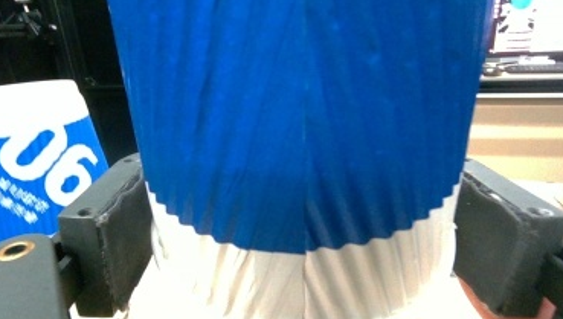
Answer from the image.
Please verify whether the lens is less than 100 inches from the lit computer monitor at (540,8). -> Yes
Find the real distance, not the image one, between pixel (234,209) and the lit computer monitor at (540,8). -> Approx. 75.7 inches
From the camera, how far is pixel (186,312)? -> Approx. 2.6 inches
